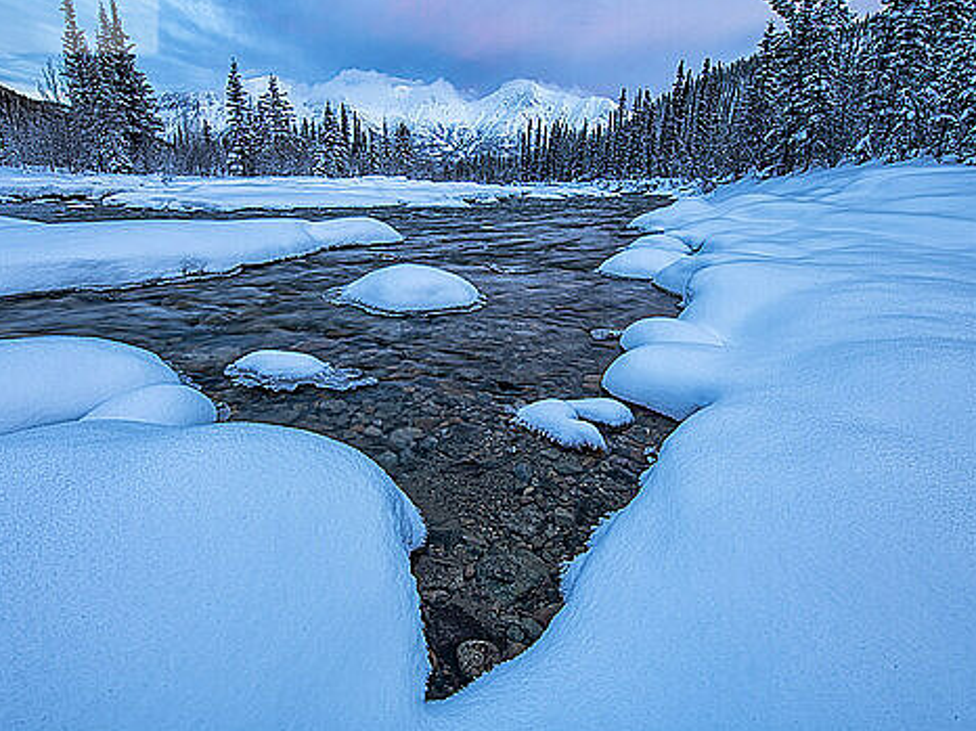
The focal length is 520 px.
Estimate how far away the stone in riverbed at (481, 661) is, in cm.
176.9
